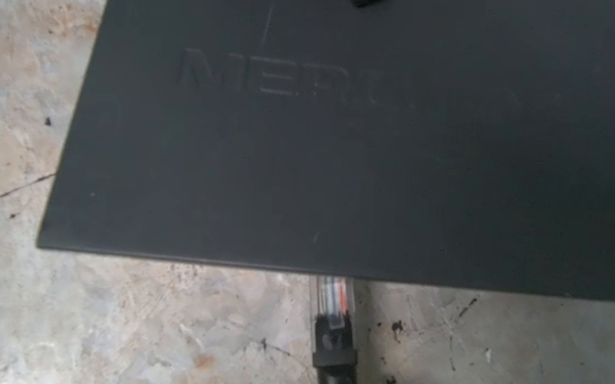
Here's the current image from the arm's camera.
Q: How far is the spot at (169,156) from me, looking through this camera? Roughly is fine.
A: The spot at (169,156) appears at a camera distance of 10 cm.
Q: If I'm looking through this camera, how far away is the spot at (144,359)? Roughly is fine.
A: From where the picture was taken, the spot at (144,359) is about 11 cm away.
Q: Compute the norm of the vector from the spot at (309,235) to the spot at (422,132). Roughly is fine.
A: The real-world distance between the spot at (309,235) and the spot at (422,132) is approximately 4 cm.
